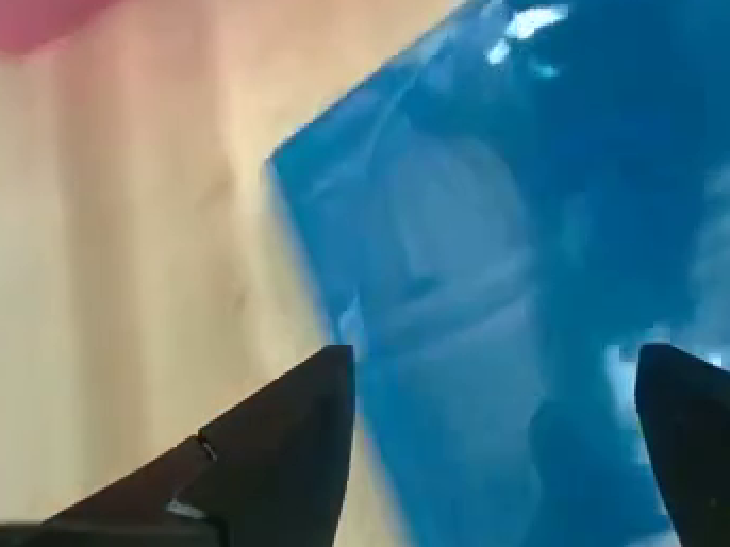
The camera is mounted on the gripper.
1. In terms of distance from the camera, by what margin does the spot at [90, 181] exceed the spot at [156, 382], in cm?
about 4.3 cm
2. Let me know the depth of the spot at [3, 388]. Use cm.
about 26.0 cm
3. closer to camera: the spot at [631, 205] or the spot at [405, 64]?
the spot at [631, 205]
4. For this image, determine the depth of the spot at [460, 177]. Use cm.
about 17.8 cm
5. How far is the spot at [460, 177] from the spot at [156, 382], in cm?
about 11.4 cm
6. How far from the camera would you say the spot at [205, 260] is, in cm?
about 22.3 cm
